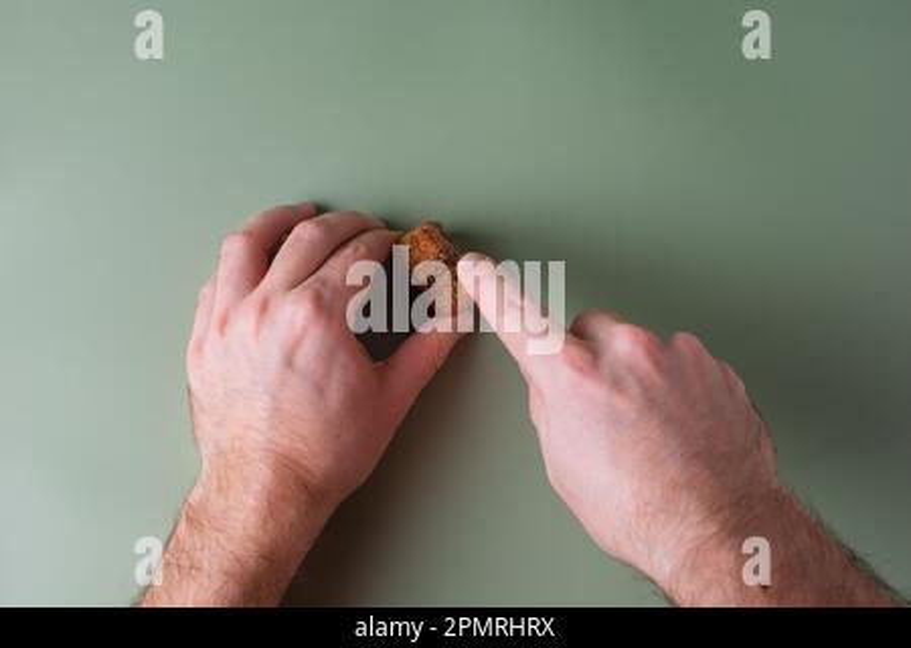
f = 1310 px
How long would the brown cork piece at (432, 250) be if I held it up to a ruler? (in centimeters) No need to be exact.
5 centimeters.
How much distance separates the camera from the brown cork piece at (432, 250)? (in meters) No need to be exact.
0.66 meters.
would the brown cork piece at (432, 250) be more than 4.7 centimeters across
No.
